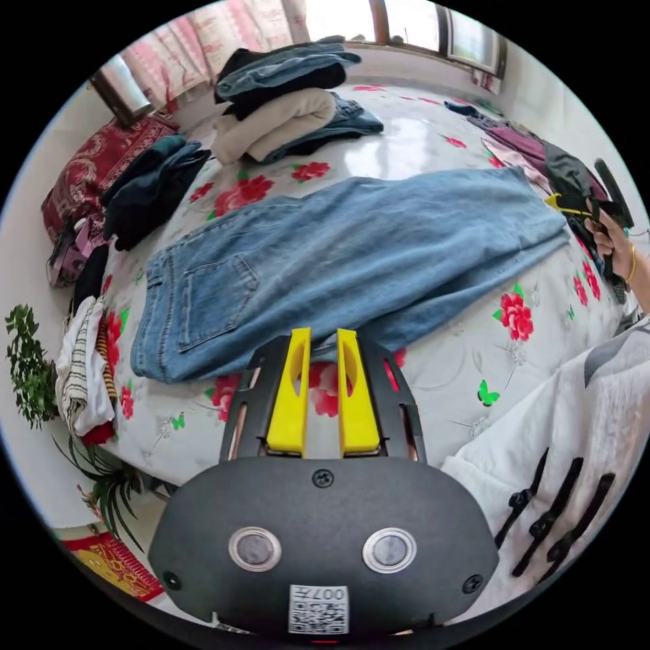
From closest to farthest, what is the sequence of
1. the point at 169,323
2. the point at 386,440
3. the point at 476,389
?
the point at 386,440 < the point at 476,389 < the point at 169,323

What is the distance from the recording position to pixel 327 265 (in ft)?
0.73

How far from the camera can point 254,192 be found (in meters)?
0.32

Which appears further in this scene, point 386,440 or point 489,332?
point 489,332

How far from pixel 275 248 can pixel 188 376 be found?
22.4 centimetres

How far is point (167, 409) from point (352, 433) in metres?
0.34

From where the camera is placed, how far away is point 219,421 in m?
0.22

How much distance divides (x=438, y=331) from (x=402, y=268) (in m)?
0.09

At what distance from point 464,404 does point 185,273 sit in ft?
1.47

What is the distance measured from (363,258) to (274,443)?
21.5 cm

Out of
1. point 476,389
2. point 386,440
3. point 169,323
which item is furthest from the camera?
point 169,323

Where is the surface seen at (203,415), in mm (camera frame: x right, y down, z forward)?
(-180, 123, 227)

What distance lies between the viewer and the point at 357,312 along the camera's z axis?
209 mm

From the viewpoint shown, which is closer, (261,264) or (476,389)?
(476,389)

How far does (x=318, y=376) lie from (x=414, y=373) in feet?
0.37

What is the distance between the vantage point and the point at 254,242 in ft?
0.83

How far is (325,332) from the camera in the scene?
0.703ft

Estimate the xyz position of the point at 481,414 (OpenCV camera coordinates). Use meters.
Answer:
(0.191, 0.103, 0.176)

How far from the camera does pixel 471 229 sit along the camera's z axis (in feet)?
0.69

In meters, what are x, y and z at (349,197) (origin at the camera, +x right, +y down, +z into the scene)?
(0.034, -0.200, 0.244)

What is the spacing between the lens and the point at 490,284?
19.7 cm

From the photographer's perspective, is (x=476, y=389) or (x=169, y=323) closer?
(x=476, y=389)

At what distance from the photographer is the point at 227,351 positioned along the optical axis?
22.8 centimetres
